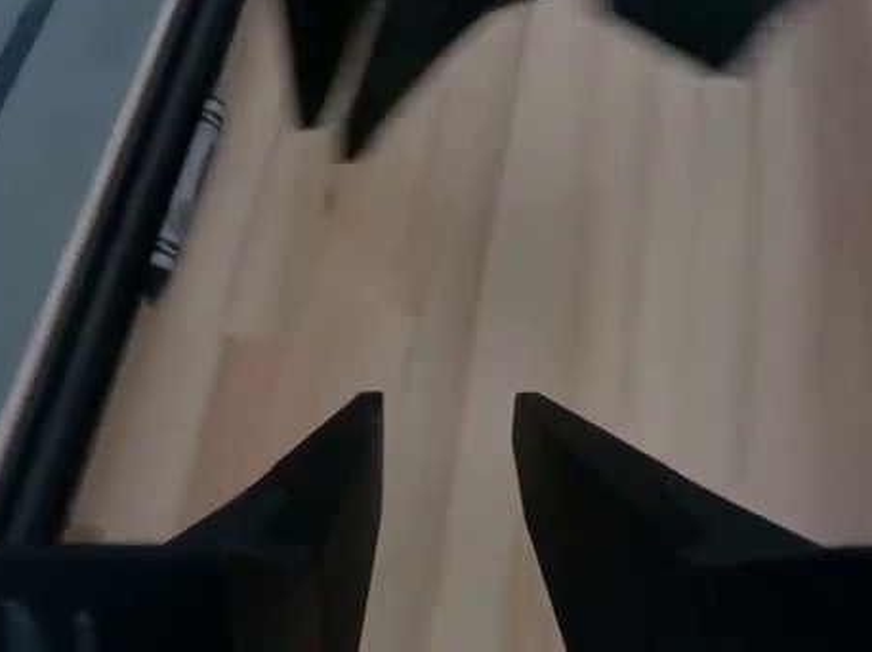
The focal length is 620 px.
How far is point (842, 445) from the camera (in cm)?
19.7
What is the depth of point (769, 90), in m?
0.239
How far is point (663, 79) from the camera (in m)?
0.246
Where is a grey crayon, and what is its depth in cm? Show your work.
Location: (174, 231)
Opposite edges: (150, 299), (220, 99)
Span in the image = sqrt((220 - 150)**2 + (299 - 99)**2) = 212 px
Actual span ~ 8.9 cm
Distance from the camera = focal length * actual span / span in the image = 620 * 8.9 / 212 = 26.0 cm
